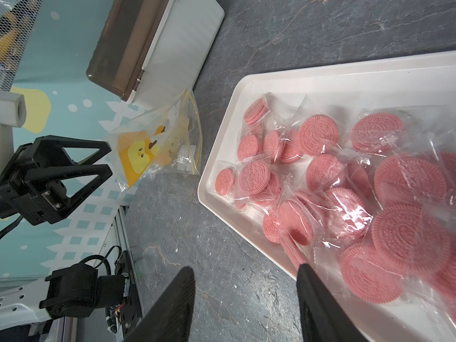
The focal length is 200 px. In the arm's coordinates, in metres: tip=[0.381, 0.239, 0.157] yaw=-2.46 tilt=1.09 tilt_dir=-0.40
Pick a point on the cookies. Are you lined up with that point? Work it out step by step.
Cookies: at (407, 237)
Where the gripper would land if lowered vertically: (337, 276)
Gap right in the picture ≈ 0.062 m
Gap up in the picture ≈ 0.026 m
Picture right, in the arm's axes = (cos(yaw), sin(yaw)) = (cos(-2.46), sin(-2.46)) = (-0.777, -0.630)
Picture up, in the arm's axes = (-sin(yaw), cos(yaw)) = (0.630, -0.777)
Move = gap right · picture right + gap up · picture up = 0.062 · (-0.777, -0.630) + 0.026 · (0.630, -0.777) = (-0.032, -0.059) m
Goal = tip + move = (0.381, 0.239) + (-0.032, -0.059) = (0.349, 0.180) m
Distance to move = √((-0.032)² + (-0.059)²) = 0.067 m
Lined up (within 0.02 m)? 0.067 ≥ 0.02, so no
